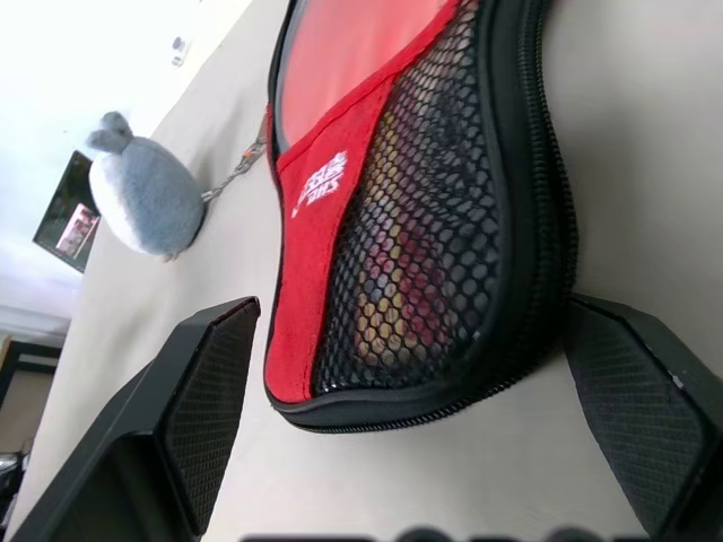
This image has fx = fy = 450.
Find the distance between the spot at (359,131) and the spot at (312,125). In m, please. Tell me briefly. 0.046 m or so.
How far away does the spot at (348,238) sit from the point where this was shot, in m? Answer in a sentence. The spot at (348,238) sits about 0.129 m away.
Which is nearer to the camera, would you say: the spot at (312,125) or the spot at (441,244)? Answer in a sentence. The spot at (441,244) is closest.
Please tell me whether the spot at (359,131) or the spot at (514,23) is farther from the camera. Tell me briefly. The spot at (359,131), I'd say.
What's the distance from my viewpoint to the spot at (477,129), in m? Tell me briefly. 0.097 m, roughly.
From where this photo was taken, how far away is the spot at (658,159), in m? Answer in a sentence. It's 0.094 m away.
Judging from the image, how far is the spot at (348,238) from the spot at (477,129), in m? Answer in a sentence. It's about 0.048 m.
